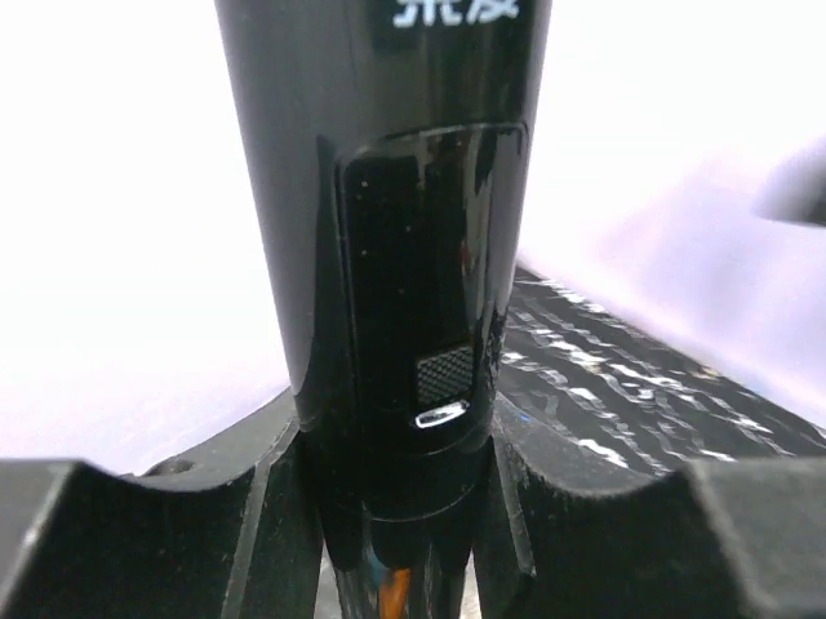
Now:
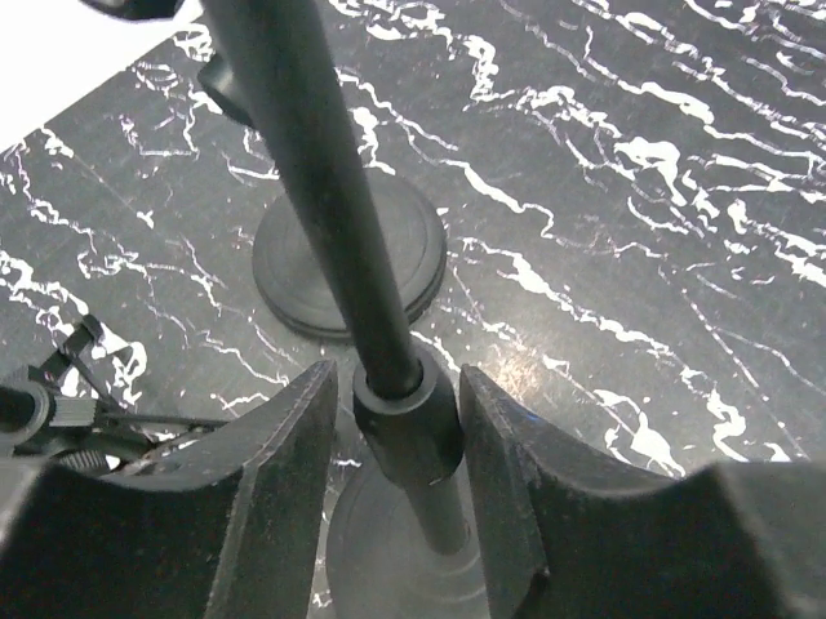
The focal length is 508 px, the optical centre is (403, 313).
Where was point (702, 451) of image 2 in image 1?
out of view
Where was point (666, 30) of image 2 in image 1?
[597, 400]
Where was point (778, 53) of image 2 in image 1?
[662, 423]
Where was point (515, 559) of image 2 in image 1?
on the gripper
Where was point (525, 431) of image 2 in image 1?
on the gripper
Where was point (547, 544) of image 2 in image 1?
on the gripper
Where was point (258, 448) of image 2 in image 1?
on the gripper
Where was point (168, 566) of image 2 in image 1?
on the gripper
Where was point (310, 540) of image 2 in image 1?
on the gripper
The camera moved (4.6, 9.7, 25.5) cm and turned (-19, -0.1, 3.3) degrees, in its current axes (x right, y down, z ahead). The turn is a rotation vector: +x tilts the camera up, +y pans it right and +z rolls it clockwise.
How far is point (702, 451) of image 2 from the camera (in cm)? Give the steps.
In image 1: out of view, so can't triangulate
Estimated depth ≈ 25.0 cm
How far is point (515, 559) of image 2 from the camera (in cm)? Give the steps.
In image 1: it moves with the camera, so can't triangulate
Estimated depth ≈ 8.1 cm
